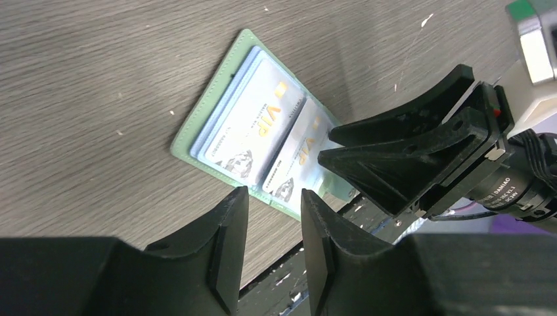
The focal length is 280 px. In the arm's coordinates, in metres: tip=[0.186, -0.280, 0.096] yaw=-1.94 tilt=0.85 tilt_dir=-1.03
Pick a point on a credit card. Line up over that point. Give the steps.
Credit card: at (238, 151)
Going straight down, the gripper lands at: (215, 164)
Gap right in the picture: about 0.020 m
Gap up in the picture: about 0.008 m
Picture right, in the arm's axes = (cos(yaw), sin(yaw)) = (cos(-1.94), sin(-1.94)) = (-0.361, -0.933)
Picture up, in the arm's axes = (-sin(yaw), cos(yaw)) = (0.933, -0.361)
Move = gap right * picture right + gap up * picture up = 0.020 * (-0.361, -0.933) + 0.008 * (0.933, -0.361) = (0.000, -0.022) m
Target = tip + move = (0.186, -0.280) + (0.000, -0.022) = (0.186, -0.302) m
Distance to move = sqrt(0.000^2 + (-0.022)^2) = 0.022 m
Lined up before moving (within 0.02 m)? 0.022 >= 0.02, so no
